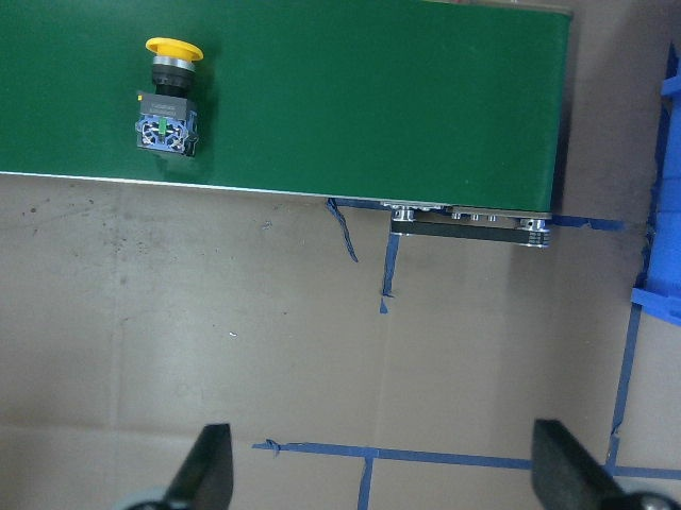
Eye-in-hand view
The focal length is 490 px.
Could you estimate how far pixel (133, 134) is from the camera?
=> I'd estimate 37.5 centimeters.
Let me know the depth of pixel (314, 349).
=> Roughly 46.6 centimeters.
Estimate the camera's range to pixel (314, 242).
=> I'd say 45.6 centimeters.
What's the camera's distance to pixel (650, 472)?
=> Looks like 48.5 centimeters.
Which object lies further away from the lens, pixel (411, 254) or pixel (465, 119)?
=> Pixel (411, 254) lies farther out.
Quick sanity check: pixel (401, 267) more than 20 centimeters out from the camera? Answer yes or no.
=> Yes.
